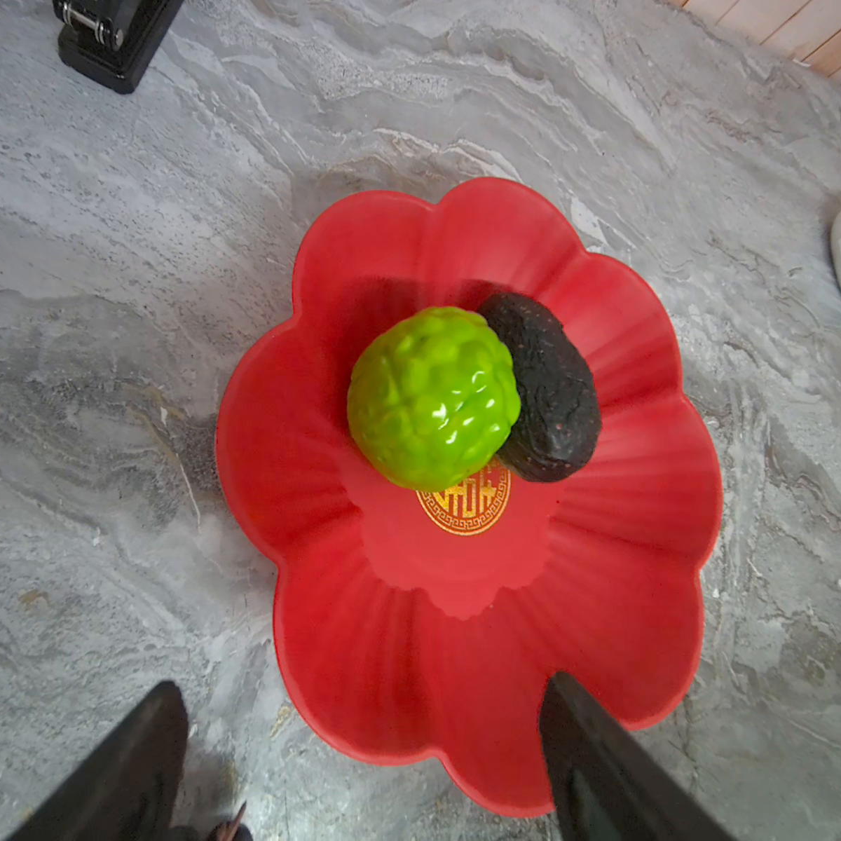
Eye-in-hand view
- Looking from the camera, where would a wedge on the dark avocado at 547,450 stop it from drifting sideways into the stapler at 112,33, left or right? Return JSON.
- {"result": "left"}
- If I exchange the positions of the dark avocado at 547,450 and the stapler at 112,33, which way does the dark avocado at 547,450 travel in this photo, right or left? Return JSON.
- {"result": "left"}
